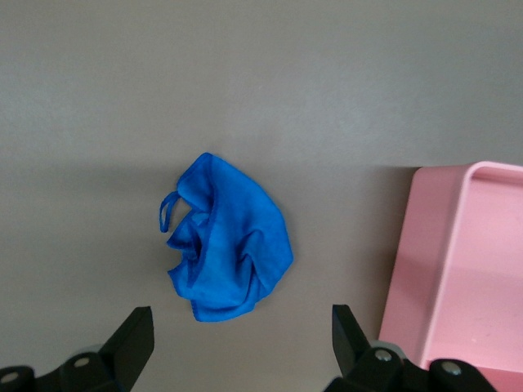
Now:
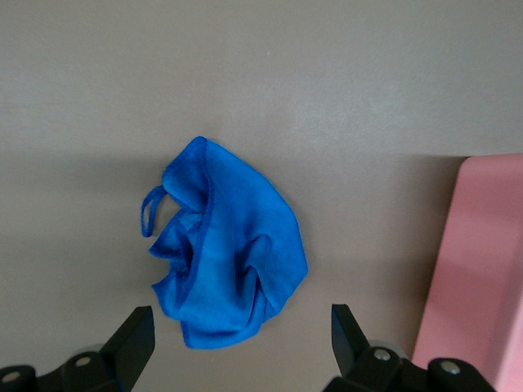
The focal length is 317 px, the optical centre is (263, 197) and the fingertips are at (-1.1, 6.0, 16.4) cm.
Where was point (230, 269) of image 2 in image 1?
[230, 256]
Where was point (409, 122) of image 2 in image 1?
[372, 140]
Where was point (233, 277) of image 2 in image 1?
[233, 262]
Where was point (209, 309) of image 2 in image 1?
[215, 286]
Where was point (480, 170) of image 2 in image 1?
[429, 178]
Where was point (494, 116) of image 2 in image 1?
[440, 135]
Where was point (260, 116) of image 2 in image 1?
[254, 136]
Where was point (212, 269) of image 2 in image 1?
[216, 256]
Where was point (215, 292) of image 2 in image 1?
[219, 273]
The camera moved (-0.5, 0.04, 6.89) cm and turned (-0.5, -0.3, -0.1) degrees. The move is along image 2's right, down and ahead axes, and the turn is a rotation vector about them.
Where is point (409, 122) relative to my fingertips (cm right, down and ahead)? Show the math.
Same point in image 1: (372, 140)
Lens distortion: small
With the camera's turn undone = (372, 140) rotated by (0.5, 0.3, 0.1) degrees = (374, 137)
Disparity in x = 374 - 409 = -35 px
Pixels from centre = 374 - 263 = 111 px
Depth = (focal length * move right - pixels from centre * move ahead) / disparity = (317 * (-0.5) - 111 * 6.89) / (-35) = (-158.5 - 764.79) / (-35) = -923.29 / (-35) = 26.4 cm
Right of the camera: about 12.3 cm
Down from the camera: about -6.3 cm
From the fingertips = (right, down, depth) - fingertips = (12.3, -6.3, 26.4) - (-1.1, 6.0, 16.4) = (13.4, -12.3, 10.0) cm
Would the fingertips close on that exact spot? no
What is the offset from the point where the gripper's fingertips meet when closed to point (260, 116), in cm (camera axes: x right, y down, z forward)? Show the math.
Same point in image 1: (254, 136)
Lens distortion: small
With the camera's turn undone = (254, 136) rotated by (0.5, 0.3, 0.1) degrees = (256, 133)
Disparity in y = 133 - 116 = 17 px
Pixels from centre = 133 - 197 = -64 px
Depth = (focal length * move down - pixels from centre * move ahead) / disparity = (317 * 0.04 - (-64) * 6.89) / 17 = (12.68 - (-440.96)) / 17 = 453.64 / 17 = 26.7 cm
Right of the camera = (x - centre x) * depth / focal length = (260 - 263) * 26.7 / 317 = -0.3 cm
Down from the camera = (y - centre y) * depth / focal length = (116 - 197) * 26.7 / 317 = -6.8 cm
From the fingertips = (right, down, depth) - fingertips = (-0.3, -6.8, 26.7) - (-1.1, 6.0, 16.4) = (0.8, -12.8, 10.3) cm
Would the fingertips close on that exact spot? no
